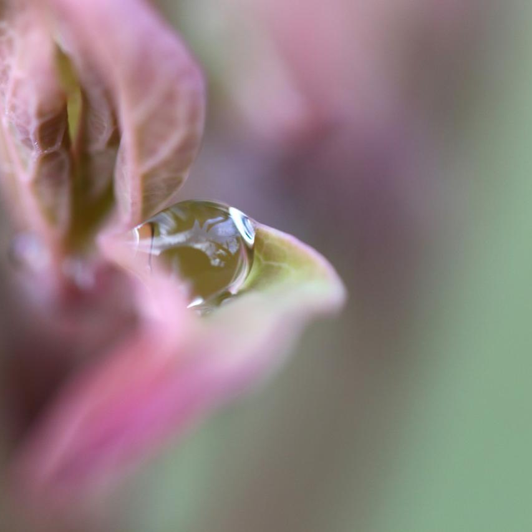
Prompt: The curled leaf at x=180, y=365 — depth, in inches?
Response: Its depth is about 2 inches.

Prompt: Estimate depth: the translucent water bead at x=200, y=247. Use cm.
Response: Depth: 5 centimeters.

